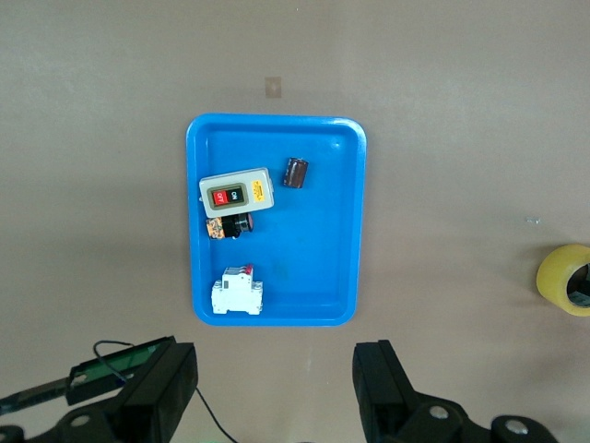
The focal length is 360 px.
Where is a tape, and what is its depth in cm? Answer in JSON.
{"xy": [563, 280], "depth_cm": 57.1}
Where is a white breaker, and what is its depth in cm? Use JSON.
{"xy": [237, 293], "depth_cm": 56.1}
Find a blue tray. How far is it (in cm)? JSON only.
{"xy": [343, 232], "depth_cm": 58.1}
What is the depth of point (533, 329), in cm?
64.4
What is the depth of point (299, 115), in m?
0.542
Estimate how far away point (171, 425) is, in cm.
14.2
